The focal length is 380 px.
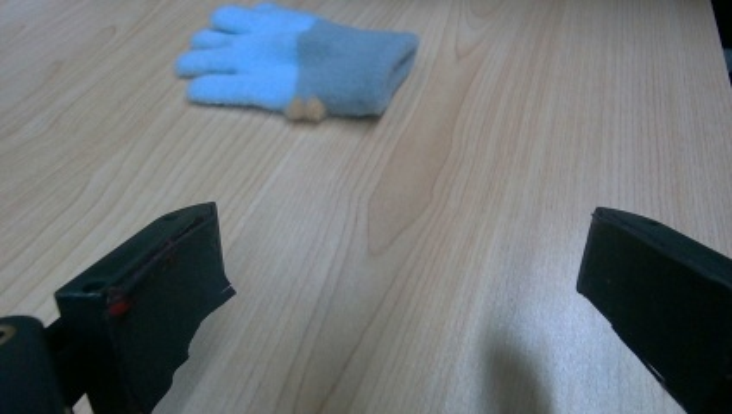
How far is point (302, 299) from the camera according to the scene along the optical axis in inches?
4.96

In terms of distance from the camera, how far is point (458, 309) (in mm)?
121

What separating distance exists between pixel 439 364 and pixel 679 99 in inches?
6.74

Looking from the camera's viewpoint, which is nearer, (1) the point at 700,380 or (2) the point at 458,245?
(1) the point at 700,380

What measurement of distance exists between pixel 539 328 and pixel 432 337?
34 mm

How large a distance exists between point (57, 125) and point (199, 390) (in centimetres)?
16.3

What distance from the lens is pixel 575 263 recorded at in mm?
129

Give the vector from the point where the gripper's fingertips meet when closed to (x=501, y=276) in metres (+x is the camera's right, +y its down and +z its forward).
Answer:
(0.036, 0.016, 0.013)

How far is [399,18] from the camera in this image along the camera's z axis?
23.1 cm

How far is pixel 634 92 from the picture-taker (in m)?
0.179

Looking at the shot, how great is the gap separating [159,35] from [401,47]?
161 mm

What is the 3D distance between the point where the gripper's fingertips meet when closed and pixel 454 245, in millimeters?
32

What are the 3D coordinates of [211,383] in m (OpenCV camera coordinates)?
(-0.046, 0.053, 0.112)

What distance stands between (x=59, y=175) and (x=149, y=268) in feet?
0.474

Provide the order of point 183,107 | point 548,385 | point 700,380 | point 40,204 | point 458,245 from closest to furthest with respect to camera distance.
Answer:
point 700,380, point 548,385, point 458,245, point 40,204, point 183,107

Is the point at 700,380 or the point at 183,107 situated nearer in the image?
the point at 700,380

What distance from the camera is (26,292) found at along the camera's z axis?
0.133 metres

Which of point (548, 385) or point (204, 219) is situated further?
point (548, 385)

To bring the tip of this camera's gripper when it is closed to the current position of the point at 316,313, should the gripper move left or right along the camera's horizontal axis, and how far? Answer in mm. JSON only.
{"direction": "left", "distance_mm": 26}

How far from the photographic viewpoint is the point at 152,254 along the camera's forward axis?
0.067m

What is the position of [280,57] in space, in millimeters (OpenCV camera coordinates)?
(-43, -76, 190)

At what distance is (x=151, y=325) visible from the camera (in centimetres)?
6.5

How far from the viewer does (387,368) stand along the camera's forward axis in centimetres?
11.2

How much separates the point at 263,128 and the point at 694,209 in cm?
18.0

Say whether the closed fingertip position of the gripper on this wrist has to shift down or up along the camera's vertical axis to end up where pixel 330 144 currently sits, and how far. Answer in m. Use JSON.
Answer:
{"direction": "up", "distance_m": 0.036}

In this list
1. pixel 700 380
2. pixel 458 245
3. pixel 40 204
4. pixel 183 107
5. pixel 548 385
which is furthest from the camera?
pixel 183 107

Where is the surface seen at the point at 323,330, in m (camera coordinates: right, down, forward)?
(-0.014, 0.039, 0.120)
